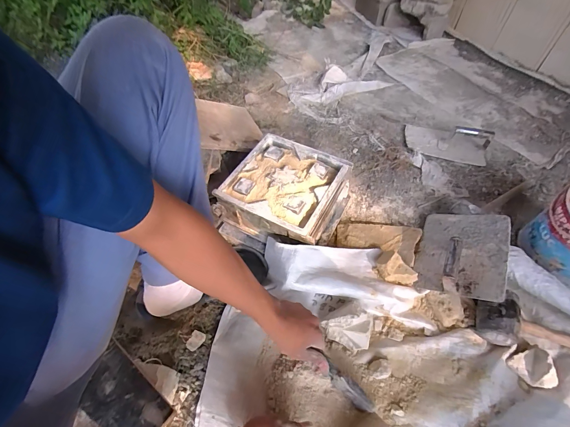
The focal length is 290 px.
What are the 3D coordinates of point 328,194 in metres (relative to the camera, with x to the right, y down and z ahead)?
(0.093, -0.041, 0.631)

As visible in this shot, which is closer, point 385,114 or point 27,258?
point 27,258

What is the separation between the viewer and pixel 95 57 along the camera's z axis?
34.8cm

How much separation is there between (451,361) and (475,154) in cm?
61.1

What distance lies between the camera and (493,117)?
3.232 feet

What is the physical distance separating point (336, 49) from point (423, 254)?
0.992 meters

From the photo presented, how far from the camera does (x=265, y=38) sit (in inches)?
51.75

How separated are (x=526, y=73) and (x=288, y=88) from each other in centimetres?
94.9

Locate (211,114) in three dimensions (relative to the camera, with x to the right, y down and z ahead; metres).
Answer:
(-0.230, -0.310, 0.913)

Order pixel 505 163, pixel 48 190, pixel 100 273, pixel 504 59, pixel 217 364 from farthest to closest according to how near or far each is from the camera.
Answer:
pixel 504 59
pixel 505 163
pixel 217 364
pixel 100 273
pixel 48 190

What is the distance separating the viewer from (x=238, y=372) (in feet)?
1.755

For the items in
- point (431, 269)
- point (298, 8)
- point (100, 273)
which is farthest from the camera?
point (298, 8)

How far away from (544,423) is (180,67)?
2.571 ft

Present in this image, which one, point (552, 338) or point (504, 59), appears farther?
point (504, 59)

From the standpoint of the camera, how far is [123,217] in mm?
311

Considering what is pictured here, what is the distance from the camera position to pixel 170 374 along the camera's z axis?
490mm

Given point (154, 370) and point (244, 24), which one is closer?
point (154, 370)

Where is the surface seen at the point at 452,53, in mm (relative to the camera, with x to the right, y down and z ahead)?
(736, -706, 1292)

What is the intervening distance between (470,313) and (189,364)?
0.566 m

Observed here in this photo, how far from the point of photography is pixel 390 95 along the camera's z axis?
1.067 meters

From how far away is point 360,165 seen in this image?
0.856 m

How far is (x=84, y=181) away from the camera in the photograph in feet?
0.875

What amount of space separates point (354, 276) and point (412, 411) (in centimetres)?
24.8
